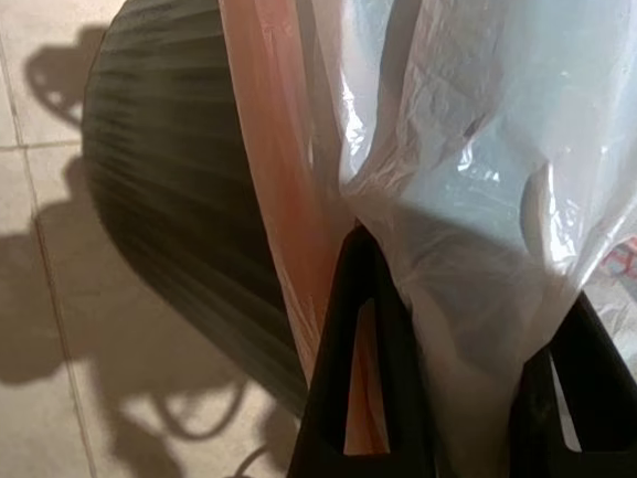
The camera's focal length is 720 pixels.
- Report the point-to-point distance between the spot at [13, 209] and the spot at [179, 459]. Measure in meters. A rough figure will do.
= 0.21
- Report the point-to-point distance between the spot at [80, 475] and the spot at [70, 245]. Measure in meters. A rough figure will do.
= 0.17
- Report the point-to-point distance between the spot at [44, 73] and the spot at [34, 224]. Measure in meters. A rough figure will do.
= 0.09
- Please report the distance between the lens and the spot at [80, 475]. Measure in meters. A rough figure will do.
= 0.52
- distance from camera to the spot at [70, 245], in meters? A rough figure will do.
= 0.48
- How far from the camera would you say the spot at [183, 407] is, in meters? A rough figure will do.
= 0.52
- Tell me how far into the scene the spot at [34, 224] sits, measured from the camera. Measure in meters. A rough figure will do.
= 0.47
